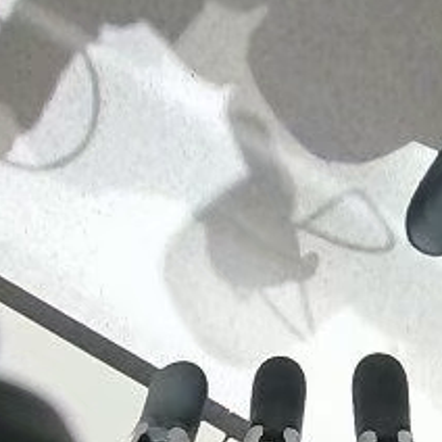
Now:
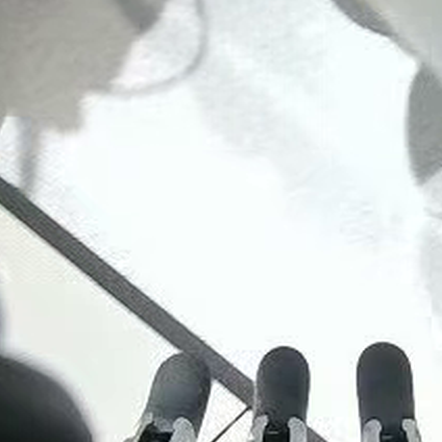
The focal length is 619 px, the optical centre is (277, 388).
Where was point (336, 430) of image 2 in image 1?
[317, 441]
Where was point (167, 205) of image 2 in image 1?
[115, 243]
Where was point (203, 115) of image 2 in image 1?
[139, 150]
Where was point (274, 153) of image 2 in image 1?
[215, 178]
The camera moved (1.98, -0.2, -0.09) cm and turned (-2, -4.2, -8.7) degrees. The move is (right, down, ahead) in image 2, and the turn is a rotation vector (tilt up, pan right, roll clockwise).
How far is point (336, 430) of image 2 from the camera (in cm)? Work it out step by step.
Same point in image 1: (317, 441)
Lens distortion: small
Corrected for the turn = (317, 441) rotated by (2, 4.2, 8.7) degrees = (356, 429)
Disparity in x = 356 - 336 = 20 px
Pixels from centre = 356 - 277 = 79 px
Depth = (focal length * move right - pixels from centre * move ahead) / disparity = (619 * 1.98 - 79 * (-0.09)) / 20 = (1225.62 - (-7.11)) / 20 = 1232.73 / 20 = 61.6 cm
